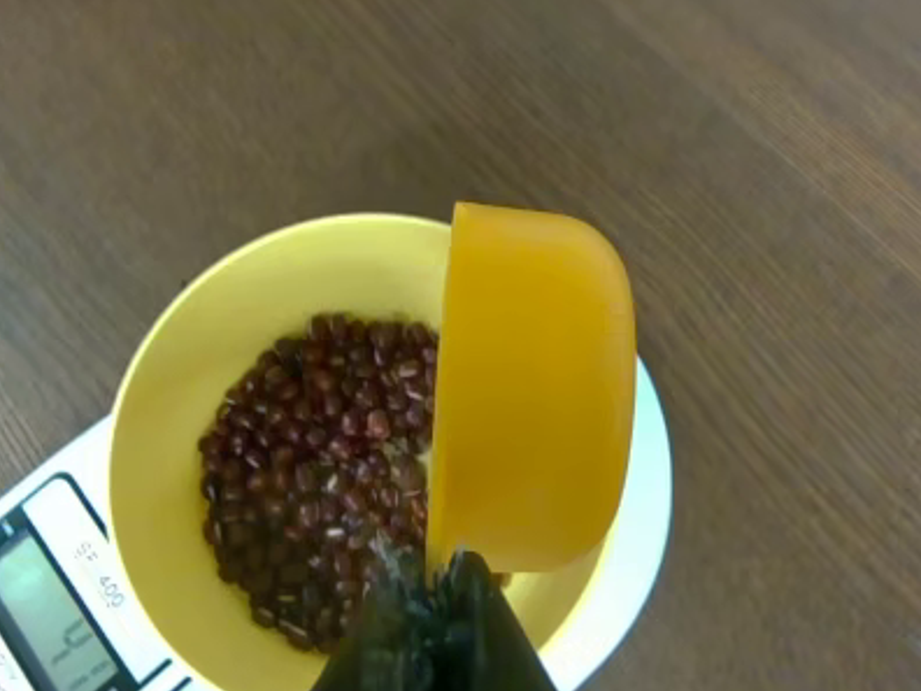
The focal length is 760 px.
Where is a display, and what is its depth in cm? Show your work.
Position in the image: (75, 661)
Edge pixels: (23, 637), (76, 603)
Span in the image = √((76 − 23)² + (637 − 603)²) = 63 px
Actual span ≈ 1.8 cm
Depth = focal length × actual span / span in the image = 760 × 1.8 / 63 = 21.7 cm
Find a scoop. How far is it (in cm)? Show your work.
Position in the image: (536, 368)
Edge pixels: (522, 570), (547, 215)
Span in the image = √((547 − 522)² + (570 − 215)²) = 356 px
Actual span ≈ 5.6 cm
Depth = focal length × actual span / span in the image = 760 × 5.6 / 356 = 12.0 cm
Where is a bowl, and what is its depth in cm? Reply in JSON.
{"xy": [345, 264], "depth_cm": 20.6}
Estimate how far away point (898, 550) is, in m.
0.251
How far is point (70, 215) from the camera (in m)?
0.288
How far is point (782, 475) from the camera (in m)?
0.259
